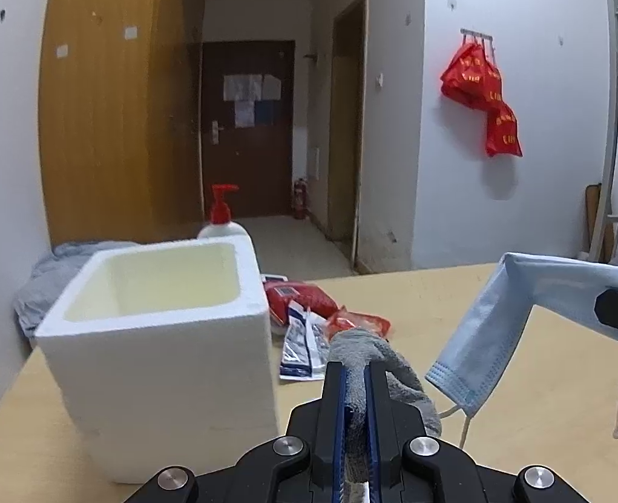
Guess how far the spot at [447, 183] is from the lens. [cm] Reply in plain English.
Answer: From where the picture was taken, the spot at [447, 183] is about 178 centimeters away.
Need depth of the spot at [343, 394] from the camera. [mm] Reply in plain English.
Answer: Looking through the camera, the spot at [343, 394] is about 101 millimeters away.
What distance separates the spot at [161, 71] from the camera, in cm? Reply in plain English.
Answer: Along the camera's viewing axis, the spot at [161, 71] is 173 centimeters out.
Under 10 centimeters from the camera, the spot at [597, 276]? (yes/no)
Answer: No.
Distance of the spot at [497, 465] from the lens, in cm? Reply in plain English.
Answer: From the lens, the spot at [497, 465] is about 27 centimeters away.
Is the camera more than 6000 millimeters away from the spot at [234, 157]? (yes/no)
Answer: No.
